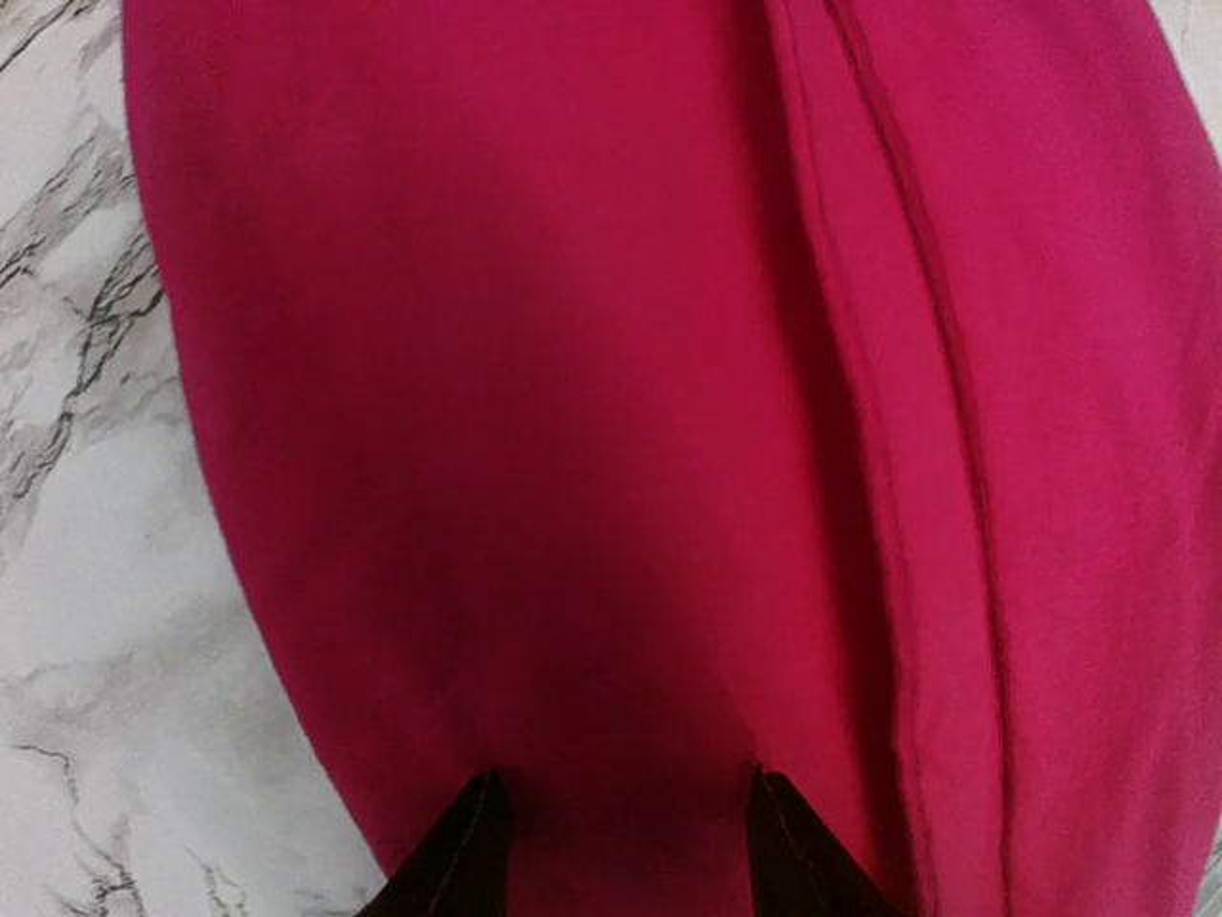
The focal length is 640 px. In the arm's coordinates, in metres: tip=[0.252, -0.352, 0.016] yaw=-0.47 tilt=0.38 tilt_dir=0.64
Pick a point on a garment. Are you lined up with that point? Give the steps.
Garment: at (701, 390)
Where the gripper would land: (627, 802)
Error right in the picture ≈ 0.012 m
Error up in the picture ≈ 0.064 m
Picture right, in the arm's axes = (cos(yaw), sin(yaw)) = (cos(-0.47), sin(-0.47)) = (0.892, -0.453)
Picture up, in the arm's axes = (-sin(yaw), cos(yaw)) = (0.453, 0.892)
Move = error right × picture right + error up × picture up = 0.012 × (0.892, -0.453) + 0.064 × (0.453, 0.892) = (0.040, 0.052) m
New position = tip + move = (0.252, -0.352) + (0.040, 0.052) = (0.292, -0.300) m
Distance to move = √(0.040² + 0.052²) = 0.066 m
Lined up (within 0.02 m)? 0.066 ≥ 0.02, so no
